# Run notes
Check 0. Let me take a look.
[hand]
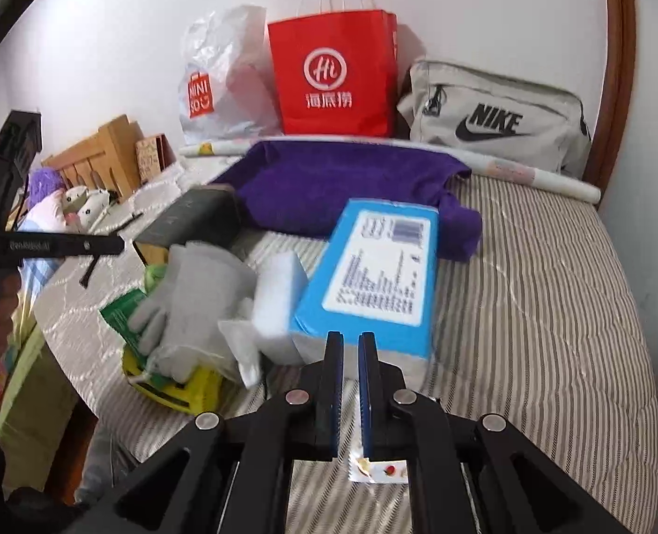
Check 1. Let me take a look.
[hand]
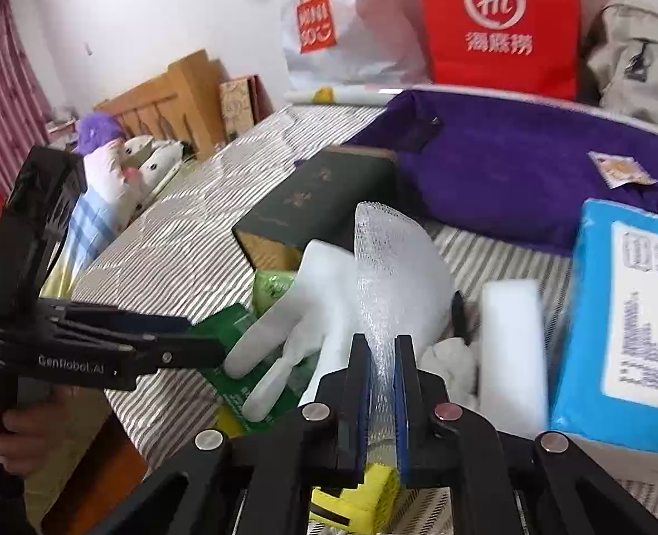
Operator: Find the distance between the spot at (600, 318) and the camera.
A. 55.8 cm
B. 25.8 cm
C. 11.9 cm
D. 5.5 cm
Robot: C. 11.9 cm
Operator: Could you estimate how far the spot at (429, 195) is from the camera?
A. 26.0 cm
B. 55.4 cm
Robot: A. 26.0 cm
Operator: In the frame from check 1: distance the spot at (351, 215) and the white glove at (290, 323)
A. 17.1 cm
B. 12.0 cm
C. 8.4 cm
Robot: C. 8.4 cm
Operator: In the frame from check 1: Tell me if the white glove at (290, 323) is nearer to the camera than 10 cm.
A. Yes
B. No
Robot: B. No
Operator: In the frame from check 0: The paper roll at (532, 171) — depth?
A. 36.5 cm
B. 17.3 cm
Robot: A. 36.5 cm
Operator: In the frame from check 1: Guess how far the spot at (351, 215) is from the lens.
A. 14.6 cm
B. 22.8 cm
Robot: B. 22.8 cm
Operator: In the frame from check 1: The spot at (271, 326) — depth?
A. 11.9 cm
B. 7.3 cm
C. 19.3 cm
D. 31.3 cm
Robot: C. 19.3 cm
